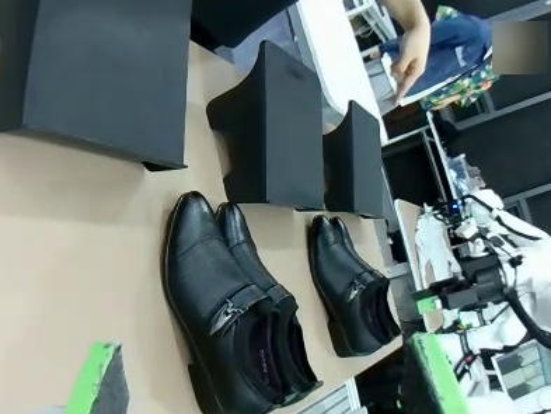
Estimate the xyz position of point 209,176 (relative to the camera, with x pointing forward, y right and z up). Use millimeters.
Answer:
(706, -92, 43)

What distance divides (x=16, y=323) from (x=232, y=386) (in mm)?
237

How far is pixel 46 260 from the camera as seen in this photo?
423mm

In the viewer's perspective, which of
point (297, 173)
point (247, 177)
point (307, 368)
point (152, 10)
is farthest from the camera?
point (297, 173)

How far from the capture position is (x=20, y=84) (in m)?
0.376

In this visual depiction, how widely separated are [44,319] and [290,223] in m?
0.544

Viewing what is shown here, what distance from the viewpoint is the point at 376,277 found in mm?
935

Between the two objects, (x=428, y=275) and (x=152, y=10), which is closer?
(x=152, y=10)

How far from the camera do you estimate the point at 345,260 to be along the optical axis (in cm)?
92.4

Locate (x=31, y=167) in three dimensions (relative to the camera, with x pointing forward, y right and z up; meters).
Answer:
(0.436, -0.227, 0.037)

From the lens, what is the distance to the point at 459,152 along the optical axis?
4.938 m

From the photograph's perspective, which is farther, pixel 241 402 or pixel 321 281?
pixel 321 281

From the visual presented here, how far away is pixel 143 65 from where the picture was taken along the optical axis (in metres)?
0.498

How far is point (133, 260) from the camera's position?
0.525 metres

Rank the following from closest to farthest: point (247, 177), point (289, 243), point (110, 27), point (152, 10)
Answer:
point (110, 27) < point (152, 10) < point (247, 177) < point (289, 243)

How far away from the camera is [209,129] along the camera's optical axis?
2.446 feet

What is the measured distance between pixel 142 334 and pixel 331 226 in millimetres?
531

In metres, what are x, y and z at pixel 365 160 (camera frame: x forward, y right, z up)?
(1.122, 0.201, 0.104)

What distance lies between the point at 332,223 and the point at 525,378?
2.822 meters

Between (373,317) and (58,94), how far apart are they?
68.1cm

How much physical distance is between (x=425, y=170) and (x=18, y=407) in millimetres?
5074

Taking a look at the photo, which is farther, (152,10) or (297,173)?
(297,173)

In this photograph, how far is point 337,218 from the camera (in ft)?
3.360
